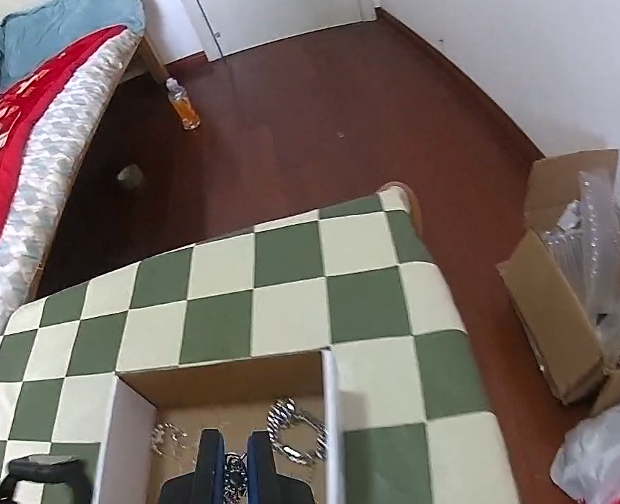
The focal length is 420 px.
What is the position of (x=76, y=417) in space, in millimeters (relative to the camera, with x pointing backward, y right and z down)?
(-377, -247, 171)

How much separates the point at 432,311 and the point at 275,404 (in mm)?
170

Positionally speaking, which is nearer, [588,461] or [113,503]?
[113,503]

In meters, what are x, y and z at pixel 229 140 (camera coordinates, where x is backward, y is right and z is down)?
(-1.528, -0.282, -0.421)

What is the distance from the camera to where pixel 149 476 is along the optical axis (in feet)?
1.05

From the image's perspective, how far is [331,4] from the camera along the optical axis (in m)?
2.04

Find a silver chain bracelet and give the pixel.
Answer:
(235, 480)

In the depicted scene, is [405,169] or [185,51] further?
[185,51]

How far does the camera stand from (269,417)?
34.4 centimetres

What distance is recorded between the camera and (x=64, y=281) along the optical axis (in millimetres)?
1212

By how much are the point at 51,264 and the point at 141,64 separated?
1362 millimetres

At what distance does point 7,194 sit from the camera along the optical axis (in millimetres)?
718

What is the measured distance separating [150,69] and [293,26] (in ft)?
2.63

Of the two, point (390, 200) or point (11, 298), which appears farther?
point (11, 298)

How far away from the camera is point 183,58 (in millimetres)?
2124

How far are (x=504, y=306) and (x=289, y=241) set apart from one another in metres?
0.62

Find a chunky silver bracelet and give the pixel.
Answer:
[296,425]

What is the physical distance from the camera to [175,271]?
487mm

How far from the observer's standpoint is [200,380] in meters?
0.33
